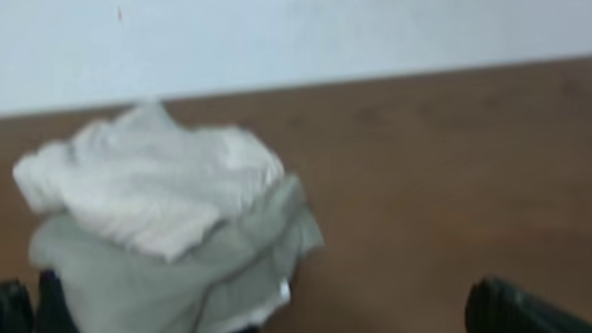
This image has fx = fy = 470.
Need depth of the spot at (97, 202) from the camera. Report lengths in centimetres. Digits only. 40.2
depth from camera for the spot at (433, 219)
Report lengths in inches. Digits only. 23.6
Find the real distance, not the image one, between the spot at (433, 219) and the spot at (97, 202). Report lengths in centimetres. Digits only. 40.0
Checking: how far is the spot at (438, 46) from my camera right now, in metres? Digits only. 0.806
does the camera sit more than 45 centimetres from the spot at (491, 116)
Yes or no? yes
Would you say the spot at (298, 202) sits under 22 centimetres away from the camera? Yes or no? no
